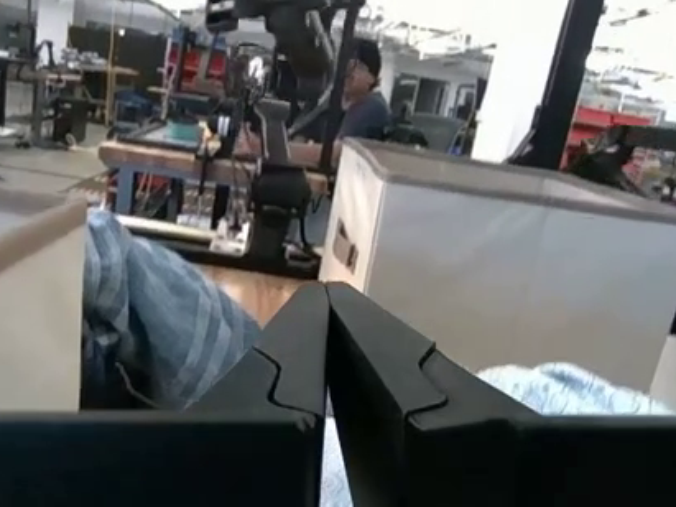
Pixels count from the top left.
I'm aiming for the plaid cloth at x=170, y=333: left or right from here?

That's left.

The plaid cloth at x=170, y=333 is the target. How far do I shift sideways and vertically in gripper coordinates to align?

You'd move 85 mm to the left and 139 mm down.

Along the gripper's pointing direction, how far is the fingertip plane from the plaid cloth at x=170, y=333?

210 mm from the fingertips.

